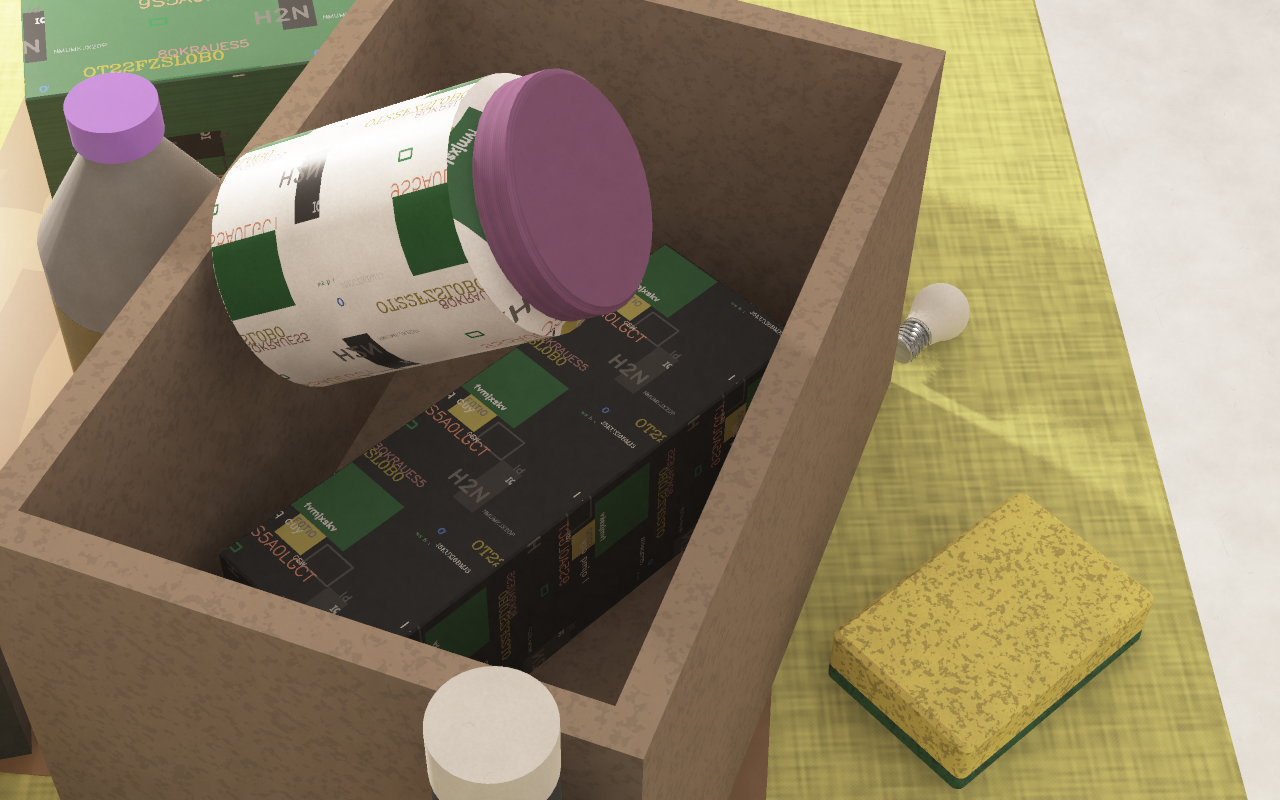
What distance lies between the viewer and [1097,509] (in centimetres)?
77.6

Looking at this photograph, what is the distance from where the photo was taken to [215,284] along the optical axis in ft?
2.07

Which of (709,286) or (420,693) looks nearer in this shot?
(420,693)

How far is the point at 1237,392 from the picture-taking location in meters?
1.74

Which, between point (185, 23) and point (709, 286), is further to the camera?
point (185, 23)

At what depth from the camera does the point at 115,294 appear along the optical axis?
66.3 centimetres

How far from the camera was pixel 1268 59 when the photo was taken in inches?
80.47

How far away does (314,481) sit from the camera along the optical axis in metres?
0.76

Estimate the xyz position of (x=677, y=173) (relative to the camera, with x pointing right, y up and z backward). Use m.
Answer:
(0.014, 0.086, -0.760)

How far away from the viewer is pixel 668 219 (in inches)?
30.67

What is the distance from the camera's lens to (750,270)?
2.569 feet

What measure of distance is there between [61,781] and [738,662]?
0.726 ft

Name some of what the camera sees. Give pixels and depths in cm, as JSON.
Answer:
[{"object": "jar", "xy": [433, 228], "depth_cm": 56.4}, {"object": "bulb", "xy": [932, 320], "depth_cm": 81.4}]

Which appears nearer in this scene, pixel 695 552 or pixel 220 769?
pixel 695 552

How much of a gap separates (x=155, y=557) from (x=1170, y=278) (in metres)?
1.44

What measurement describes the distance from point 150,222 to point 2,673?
15.7cm

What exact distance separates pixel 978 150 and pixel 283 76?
0.31 m

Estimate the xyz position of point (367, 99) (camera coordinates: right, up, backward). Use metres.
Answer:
(-0.096, 0.106, -0.705)
